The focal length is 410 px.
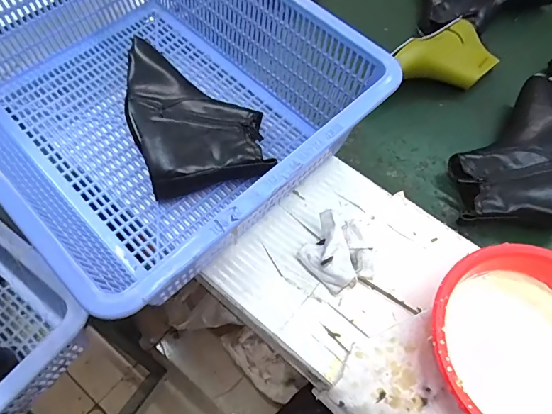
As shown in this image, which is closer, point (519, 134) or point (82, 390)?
point (519, 134)

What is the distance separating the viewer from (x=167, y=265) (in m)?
0.322

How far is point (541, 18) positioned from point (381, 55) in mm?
561

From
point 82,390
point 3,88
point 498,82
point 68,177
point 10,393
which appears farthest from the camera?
point 82,390

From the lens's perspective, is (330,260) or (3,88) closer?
(330,260)

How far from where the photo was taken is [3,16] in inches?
21.37

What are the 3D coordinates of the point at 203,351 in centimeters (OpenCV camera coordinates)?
(-20.1, 40.0, 113.3)

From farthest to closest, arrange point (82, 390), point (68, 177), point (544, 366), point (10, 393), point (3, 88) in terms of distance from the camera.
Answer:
point (82, 390) > point (3, 88) > point (68, 177) > point (544, 366) > point (10, 393)

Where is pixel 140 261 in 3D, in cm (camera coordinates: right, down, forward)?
(-15.5, 6.2, 47.0)

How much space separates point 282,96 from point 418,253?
10.88 inches

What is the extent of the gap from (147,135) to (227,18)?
20.6 centimetres

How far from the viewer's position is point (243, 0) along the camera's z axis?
52.5cm

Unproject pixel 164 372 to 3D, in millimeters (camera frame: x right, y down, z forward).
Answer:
(-302, 450, 1116)

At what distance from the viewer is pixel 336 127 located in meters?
0.384

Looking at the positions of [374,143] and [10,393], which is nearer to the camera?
[10,393]

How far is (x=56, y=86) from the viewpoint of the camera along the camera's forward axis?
0.584 metres

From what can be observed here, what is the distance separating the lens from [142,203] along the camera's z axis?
0.506 metres

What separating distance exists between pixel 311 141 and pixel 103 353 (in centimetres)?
101.7

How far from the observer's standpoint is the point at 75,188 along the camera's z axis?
50.9cm

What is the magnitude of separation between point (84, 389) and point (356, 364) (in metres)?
0.936

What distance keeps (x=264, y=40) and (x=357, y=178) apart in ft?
0.719

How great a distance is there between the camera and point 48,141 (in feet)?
1.777

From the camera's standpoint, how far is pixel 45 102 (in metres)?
0.571
